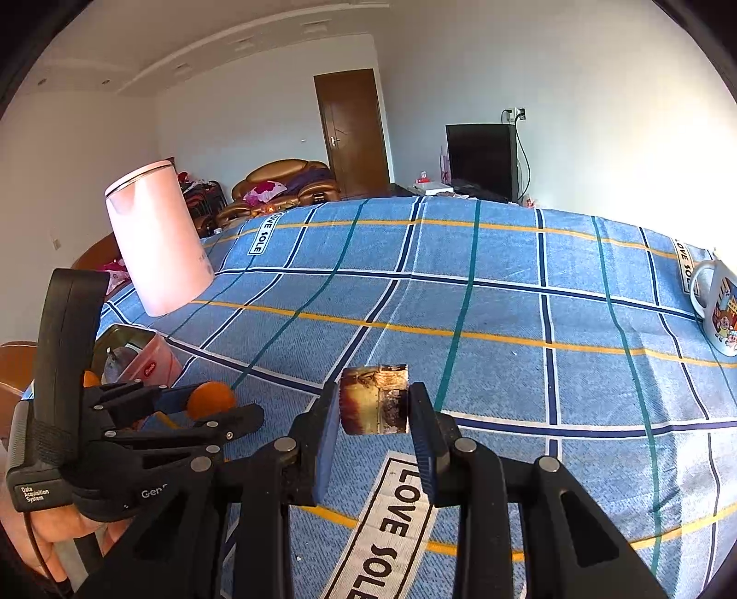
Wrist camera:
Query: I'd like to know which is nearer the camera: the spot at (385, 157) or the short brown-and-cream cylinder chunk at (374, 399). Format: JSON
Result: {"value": "short brown-and-cream cylinder chunk at (374, 399)"}
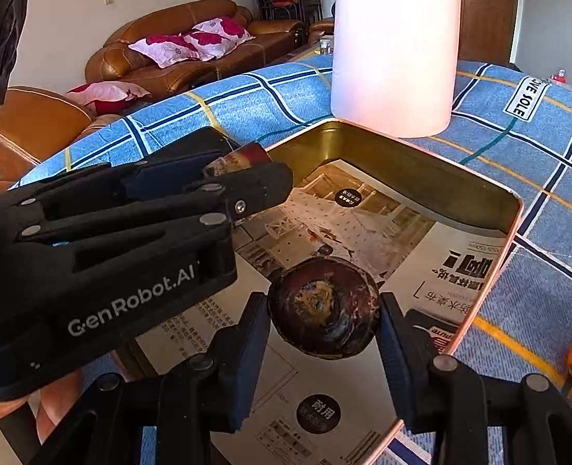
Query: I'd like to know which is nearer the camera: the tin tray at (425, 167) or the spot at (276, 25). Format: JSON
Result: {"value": "tin tray at (425, 167)"}
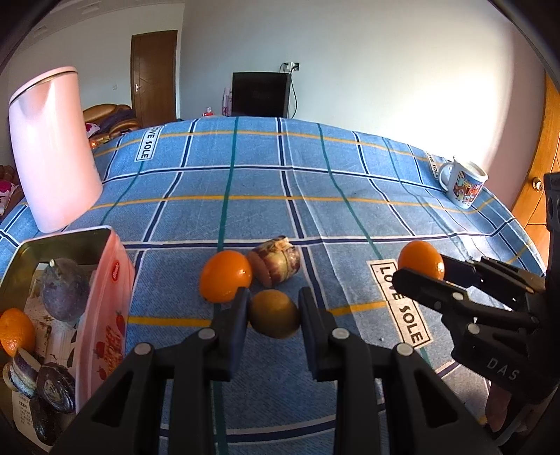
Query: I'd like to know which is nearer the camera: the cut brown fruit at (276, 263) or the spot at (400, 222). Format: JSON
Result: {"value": "cut brown fruit at (276, 263)"}
